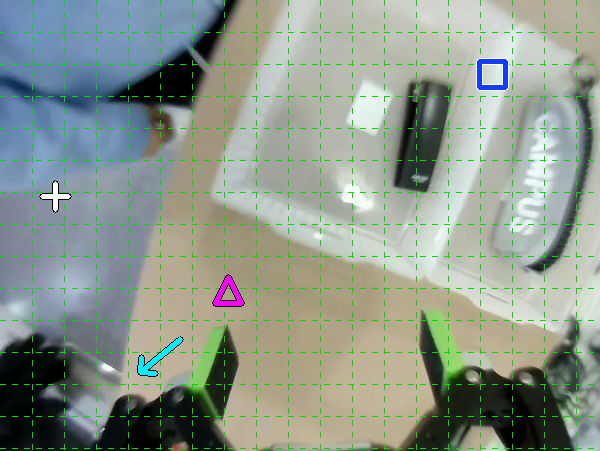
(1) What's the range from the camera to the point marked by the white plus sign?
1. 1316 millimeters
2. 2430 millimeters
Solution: 1. 1316 millimeters
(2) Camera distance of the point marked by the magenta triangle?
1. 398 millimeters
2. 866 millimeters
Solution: 1. 398 millimeters
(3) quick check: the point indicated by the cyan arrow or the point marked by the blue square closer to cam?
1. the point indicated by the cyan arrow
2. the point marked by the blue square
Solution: 2. the point marked by the blue square
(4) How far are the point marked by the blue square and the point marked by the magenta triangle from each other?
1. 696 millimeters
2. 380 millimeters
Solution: 2. 380 millimeters
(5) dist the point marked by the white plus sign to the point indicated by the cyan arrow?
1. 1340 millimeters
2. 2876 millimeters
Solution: 1. 1340 millimeters
